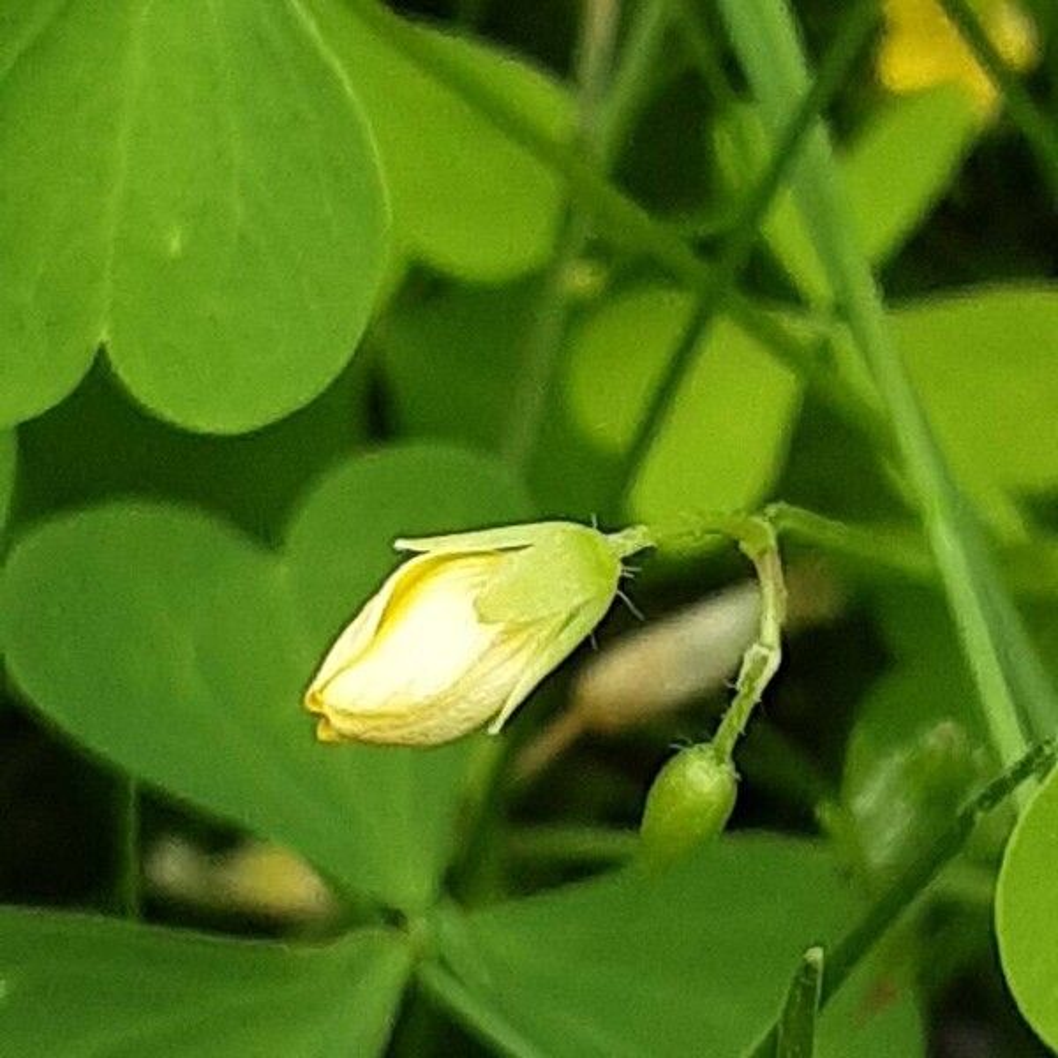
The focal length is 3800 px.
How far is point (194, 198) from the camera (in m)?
0.082
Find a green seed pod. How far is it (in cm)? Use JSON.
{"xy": [686, 804], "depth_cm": 7.5}
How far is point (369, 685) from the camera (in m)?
0.073
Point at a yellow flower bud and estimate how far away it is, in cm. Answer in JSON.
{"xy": [468, 632], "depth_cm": 7.4}
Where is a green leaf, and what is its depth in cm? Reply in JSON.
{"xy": [667, 960], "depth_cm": 8.8}
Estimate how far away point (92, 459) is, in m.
0.099
